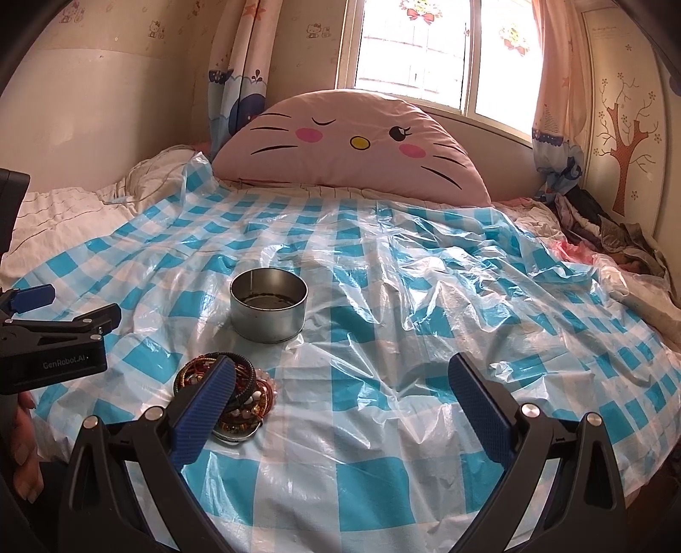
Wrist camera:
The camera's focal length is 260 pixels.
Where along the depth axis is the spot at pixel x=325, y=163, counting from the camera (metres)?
The z-distance from the camera to the spot at pixel x=325, y=163 is 0.896 m.

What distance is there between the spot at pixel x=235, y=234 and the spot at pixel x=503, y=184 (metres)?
A straight line from the spot at pixel x=235, y=234 to the spot at pixel x=503, y=184 would be 1.270 m long.

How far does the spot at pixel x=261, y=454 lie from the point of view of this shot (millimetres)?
Measured from the camera, the spot at pixel x=261, y=454 is 160 mm away.

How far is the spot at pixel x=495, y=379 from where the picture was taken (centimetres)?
The range from the camera to the spot at pixel x=495, y=379 is 24.4 cm.

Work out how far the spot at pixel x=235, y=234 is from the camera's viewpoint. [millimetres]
The spot at pixel x=235, y=234 sits 562 mm from the camera.

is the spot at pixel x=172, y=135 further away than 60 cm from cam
yes

